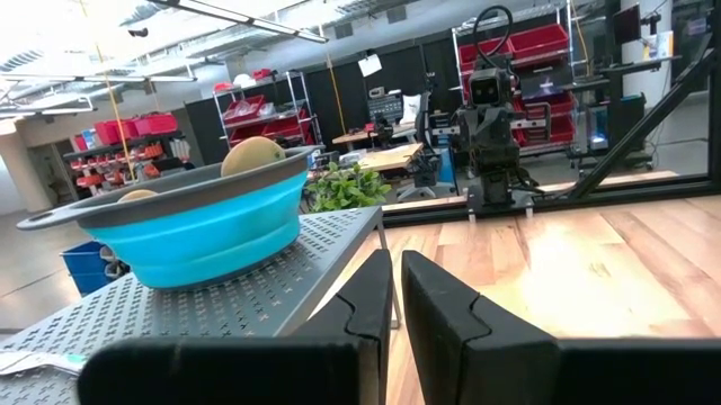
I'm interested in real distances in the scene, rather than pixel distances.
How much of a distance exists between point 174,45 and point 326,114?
6.759ft

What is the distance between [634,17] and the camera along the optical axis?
3252 millimetres

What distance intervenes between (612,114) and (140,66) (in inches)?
208.49

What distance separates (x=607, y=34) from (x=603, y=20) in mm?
137

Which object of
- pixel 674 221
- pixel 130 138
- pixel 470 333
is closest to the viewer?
pixel 470 333

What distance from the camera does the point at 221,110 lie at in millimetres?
4788

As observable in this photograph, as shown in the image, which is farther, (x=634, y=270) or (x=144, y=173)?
(x=144, y=173)

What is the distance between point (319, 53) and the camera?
4.46m

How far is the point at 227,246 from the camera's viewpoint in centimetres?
25.9

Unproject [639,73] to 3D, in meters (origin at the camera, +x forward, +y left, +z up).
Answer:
(3.423, -2.613, 1.258)

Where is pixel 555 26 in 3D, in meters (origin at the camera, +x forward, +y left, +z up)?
(3.466, -1.843, 1.726)

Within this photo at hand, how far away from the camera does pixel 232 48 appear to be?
461.1 cm

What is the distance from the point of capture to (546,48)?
3.51 meters

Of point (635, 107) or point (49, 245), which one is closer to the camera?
point (635, 107)

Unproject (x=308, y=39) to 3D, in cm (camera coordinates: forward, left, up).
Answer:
(446.5, 68.0, 204.4)

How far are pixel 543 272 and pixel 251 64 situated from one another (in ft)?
16.10

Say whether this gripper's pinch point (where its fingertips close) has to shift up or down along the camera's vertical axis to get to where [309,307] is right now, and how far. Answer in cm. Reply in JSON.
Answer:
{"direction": "down", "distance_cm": 4.6}

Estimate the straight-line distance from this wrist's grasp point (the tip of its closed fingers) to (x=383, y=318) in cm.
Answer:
4.3

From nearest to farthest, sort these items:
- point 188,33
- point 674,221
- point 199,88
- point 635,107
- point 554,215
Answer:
point 674,221
point 554,215
point 635,107
point 188,33
point 199,88

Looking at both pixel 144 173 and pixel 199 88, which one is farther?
pixel 199 88

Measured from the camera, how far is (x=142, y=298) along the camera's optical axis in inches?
11.37

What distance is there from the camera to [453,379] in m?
0.07

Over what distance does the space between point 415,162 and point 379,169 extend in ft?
0.99

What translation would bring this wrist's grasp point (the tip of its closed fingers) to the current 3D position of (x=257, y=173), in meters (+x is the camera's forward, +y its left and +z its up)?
(0.139, 0.082, 0.041)

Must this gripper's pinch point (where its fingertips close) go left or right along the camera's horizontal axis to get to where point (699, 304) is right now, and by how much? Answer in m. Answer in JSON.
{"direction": "right", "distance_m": 0.335}

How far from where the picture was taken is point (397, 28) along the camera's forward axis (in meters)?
4.18
